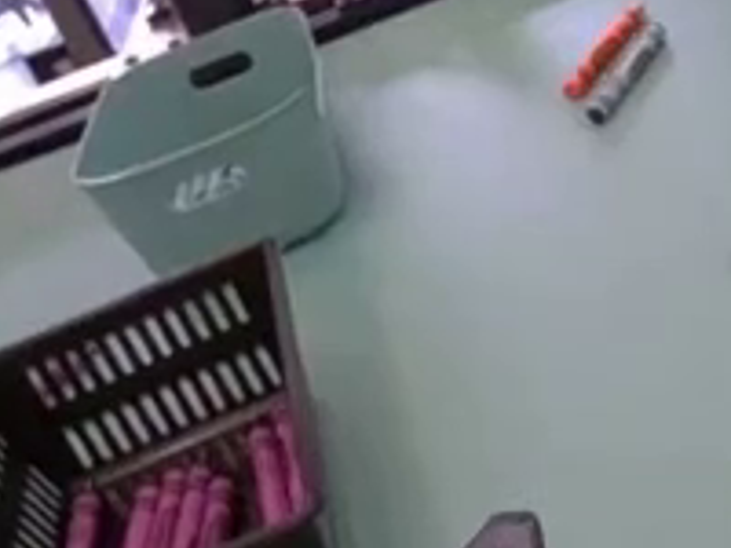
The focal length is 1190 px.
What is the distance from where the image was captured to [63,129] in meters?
0.763

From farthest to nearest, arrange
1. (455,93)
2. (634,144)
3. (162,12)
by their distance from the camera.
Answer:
(162,12)
(455,93)
(634,144)

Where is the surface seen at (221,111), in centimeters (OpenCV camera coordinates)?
(-7.1, -8.3, 63.9)

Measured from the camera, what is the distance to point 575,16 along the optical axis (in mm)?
627

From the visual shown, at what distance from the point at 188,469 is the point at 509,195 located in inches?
6.96

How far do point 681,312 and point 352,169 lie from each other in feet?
0.764

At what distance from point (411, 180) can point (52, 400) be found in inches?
7.64

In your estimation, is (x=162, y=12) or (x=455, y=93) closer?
(x=455, y=93)

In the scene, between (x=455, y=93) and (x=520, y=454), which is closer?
(x=520, y=454)

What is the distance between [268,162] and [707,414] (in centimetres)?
24.0

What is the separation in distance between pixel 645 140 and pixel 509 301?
0.109 m

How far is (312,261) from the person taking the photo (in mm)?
510

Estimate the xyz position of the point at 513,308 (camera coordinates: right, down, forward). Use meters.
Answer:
(0.053, 0.012, 0.418)

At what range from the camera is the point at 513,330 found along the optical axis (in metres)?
0.407

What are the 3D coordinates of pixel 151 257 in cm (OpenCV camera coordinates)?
(-8.8, -0.6, 52.5)

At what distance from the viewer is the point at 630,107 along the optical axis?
1.680 ft

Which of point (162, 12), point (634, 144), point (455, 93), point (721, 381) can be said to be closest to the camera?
point (721, 381)

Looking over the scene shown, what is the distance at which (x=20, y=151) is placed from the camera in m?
0.770

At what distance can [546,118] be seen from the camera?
53.6 cm

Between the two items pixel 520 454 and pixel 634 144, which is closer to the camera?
pixel 520 454

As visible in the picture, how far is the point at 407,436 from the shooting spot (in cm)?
38.1

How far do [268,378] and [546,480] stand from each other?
121 millimetres

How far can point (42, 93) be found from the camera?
80.7 centimetres
